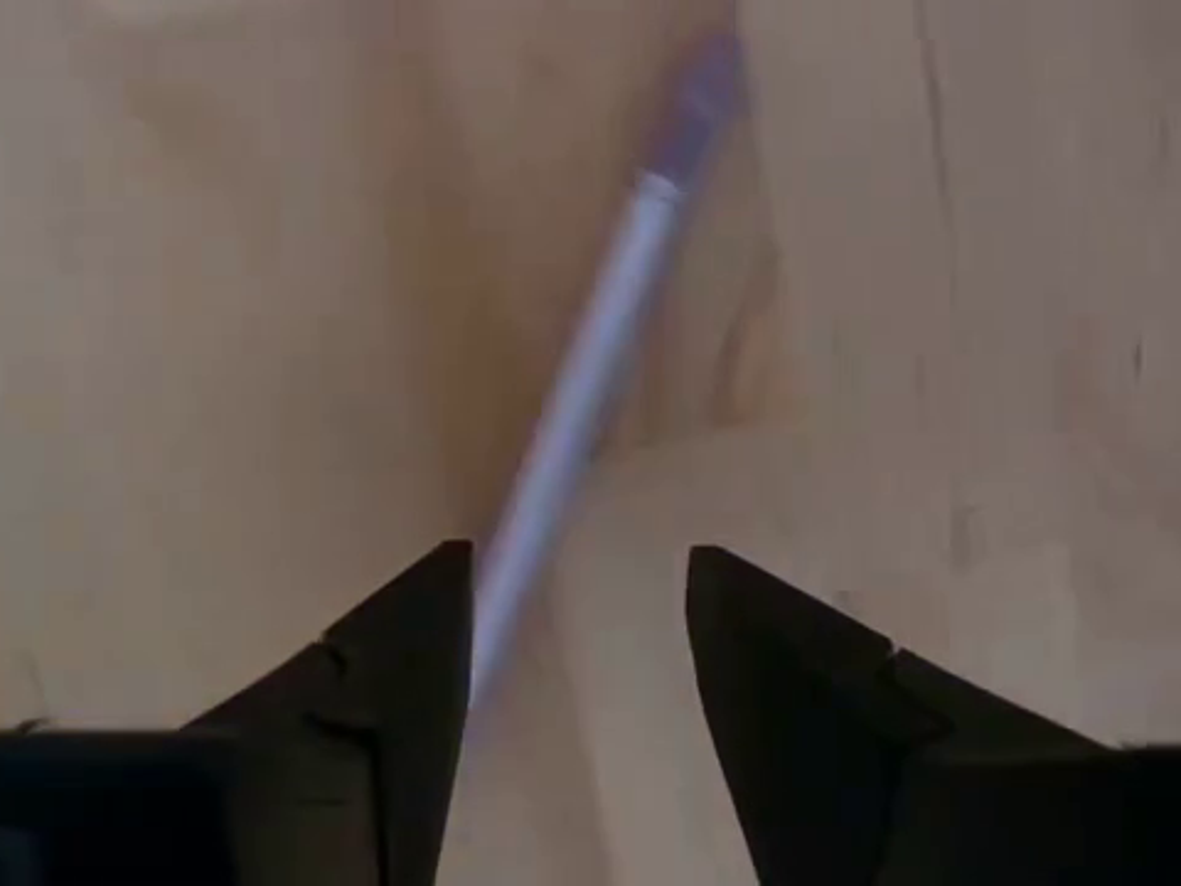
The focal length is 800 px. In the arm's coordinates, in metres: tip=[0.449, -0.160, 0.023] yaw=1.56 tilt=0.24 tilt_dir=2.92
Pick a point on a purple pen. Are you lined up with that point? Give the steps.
Purple pen: pixel (512, 557)
Where the gripper would land: (575, 547)
Offset right in the image ~ -0.011 m
Offset up in the image ~ -0.002 m
Image right, in the arm's axes = (cos(yaw), sin(yaw)) = (cos(1.56), sin(1.56)) = (0.011, 1.000)
Image up, in the arm's axes = (-sin(yaw), cos(yaw)) = (-1.000, 0.011)
Move = offset right * image right + offset up * image up = -0.011 * (0.011, 1.000) + (-0.002) * (-1.000, 0.011) = (0.002, -0.011) m
Goal = tip + move = (0.449, -0.160) + (0.002, -0.011) = (0.451, -0.171) m
Length of the move = sqrt(0.002**2 + (-0.011)**2) = 0.011 m
Lined up (within 0.02 m)? 0.011 < 0.02, so yes
